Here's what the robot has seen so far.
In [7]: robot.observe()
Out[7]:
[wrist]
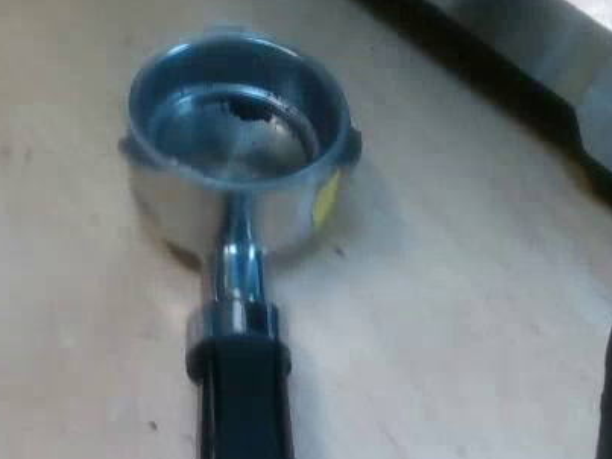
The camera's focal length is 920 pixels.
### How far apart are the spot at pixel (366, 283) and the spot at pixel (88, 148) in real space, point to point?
9.6 cm

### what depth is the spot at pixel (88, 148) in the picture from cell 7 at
28.5 cm

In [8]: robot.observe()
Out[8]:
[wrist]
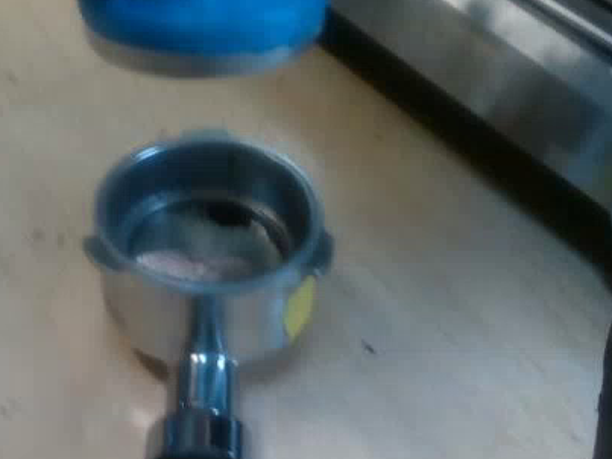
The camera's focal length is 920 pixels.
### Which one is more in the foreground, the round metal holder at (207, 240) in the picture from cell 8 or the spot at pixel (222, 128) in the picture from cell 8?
the round metal holder at (207, 240) in the picture from cell 8

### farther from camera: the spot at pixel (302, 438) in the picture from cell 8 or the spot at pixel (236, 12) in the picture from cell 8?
the spot at pixel (302, 438) in the picture from cell 8

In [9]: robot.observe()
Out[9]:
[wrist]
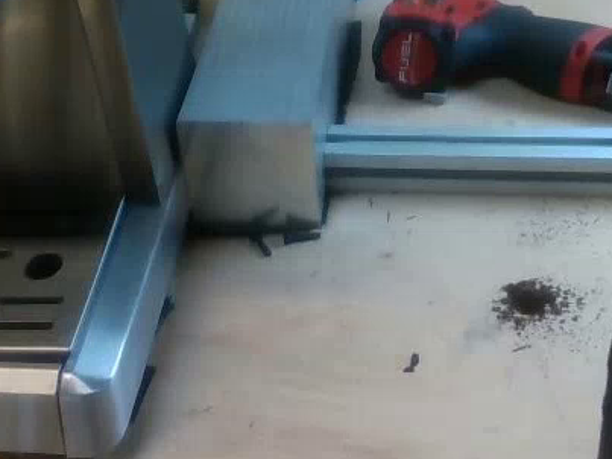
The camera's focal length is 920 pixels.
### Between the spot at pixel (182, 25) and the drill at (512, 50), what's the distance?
23.9 cm

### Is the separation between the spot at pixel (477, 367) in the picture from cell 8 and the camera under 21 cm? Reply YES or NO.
NO

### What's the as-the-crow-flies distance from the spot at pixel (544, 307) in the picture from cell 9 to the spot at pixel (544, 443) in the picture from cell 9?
8.8 cm

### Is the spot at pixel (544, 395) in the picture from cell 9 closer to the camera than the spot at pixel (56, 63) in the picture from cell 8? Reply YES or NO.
NO

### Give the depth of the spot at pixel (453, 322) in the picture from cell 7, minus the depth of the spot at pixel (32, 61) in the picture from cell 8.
-7.6 cm

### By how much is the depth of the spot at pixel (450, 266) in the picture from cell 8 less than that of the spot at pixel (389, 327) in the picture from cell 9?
21.7 cm

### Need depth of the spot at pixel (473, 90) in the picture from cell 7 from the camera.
31.3 cm

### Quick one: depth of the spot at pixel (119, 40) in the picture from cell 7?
31.3 cm

